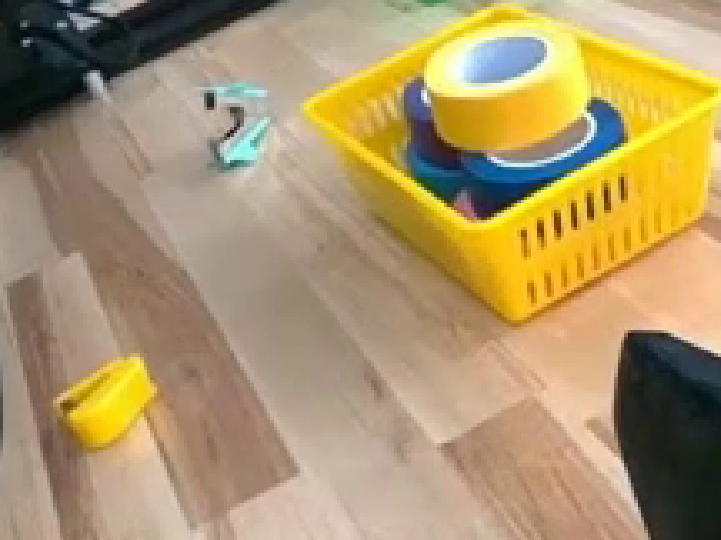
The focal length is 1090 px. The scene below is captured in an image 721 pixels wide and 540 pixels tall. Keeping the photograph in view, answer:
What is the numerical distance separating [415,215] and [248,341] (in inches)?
3.45

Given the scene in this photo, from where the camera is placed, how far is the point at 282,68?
0.68 metres

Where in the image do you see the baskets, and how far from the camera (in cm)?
(539, 188), 40.4 cm

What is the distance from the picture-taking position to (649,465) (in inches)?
4.17

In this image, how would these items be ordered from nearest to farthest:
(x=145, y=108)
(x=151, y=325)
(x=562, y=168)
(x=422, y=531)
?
(x=422, y=531)
(x=562, y=168)
(x=151, y=325)
(x=145, y=108)

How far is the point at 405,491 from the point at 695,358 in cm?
27.0

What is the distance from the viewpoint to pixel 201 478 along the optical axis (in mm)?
397

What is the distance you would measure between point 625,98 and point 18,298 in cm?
30.9

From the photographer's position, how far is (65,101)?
0.75 metres

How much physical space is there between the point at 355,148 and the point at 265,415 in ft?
0.39

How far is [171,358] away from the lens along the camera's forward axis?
1.515 feet

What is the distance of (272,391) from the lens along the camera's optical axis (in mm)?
425

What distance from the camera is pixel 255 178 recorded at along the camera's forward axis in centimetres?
57.1

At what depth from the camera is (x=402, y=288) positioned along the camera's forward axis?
45.5 cm

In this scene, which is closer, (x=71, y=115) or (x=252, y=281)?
(x=252, y=281)

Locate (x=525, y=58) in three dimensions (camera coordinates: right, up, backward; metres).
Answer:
(0.063, 0.084, -0.431)

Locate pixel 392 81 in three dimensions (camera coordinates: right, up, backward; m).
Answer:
(0.013, 0.087, -0.500)

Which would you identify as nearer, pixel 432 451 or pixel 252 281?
pixel 432 451
